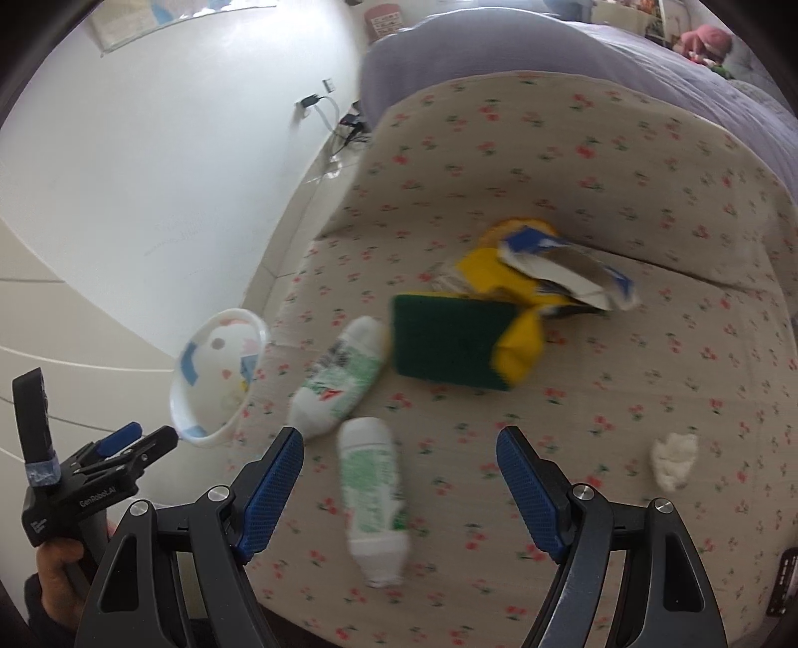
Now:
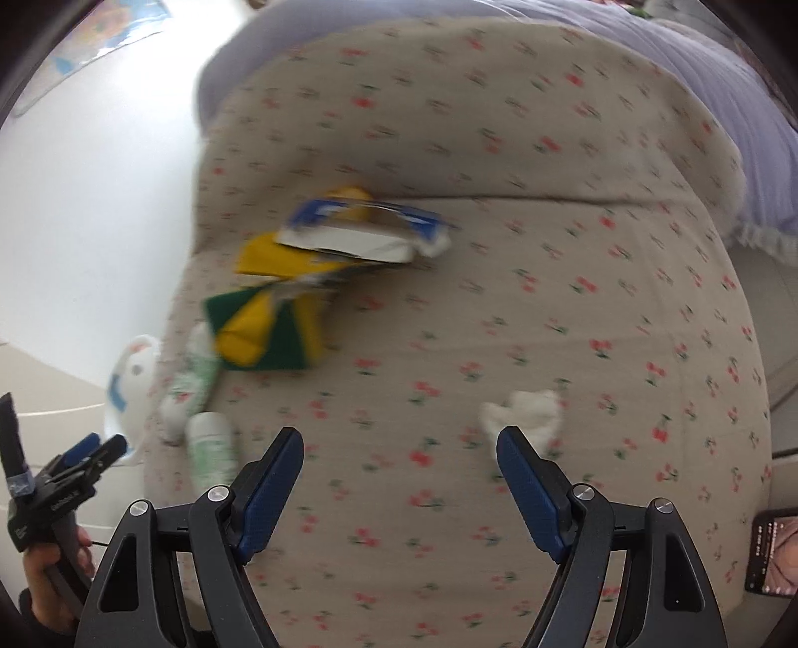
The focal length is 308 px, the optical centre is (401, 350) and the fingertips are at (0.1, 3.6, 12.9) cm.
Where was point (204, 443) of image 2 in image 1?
[368, 452]
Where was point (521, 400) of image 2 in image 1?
[675, 439]
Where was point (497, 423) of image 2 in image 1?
[658, 456]
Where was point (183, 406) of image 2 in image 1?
[328, 404]
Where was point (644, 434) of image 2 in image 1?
[732, 475]
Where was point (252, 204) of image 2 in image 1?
[421, 205]
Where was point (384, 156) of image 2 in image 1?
[584, 205]
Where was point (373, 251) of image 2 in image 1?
[586, 295]
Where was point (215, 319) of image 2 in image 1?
[399, 319]
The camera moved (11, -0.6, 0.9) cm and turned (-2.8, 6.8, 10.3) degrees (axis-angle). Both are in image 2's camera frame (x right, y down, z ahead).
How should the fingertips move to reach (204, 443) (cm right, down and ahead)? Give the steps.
In image 1: (368, 452)
Lens distortion: too large to triangulate
Depth by eye ~ 18.0 cm
Right of the camera ~ -14.1 cm
Down from the camera ~ 6.7 cm
Offset = (right, down, depth) - fingertips = (-14.1, 6.7, 18.0) - (0.1, 3.6, 12.9) = (-14.2, 3.1, 5.1) cm
Would the fingertips close on that exact spot? no
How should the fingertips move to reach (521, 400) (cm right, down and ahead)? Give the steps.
In image 1: (675, 439)
Lens distortion: too large to triangulate
Depth by eye ~ 15.4 cm
Right of the camera ~ 6.4 cm
Down from the camera ~ 2.6 cm
Offset = (right, down, depth) - fingertips = (6.4, 2.6, 15.4) - (0.1, 3.6, 12.9) = (6.3, -1.0, 2.5) cm
Would the fingertips close on that exact spot? no
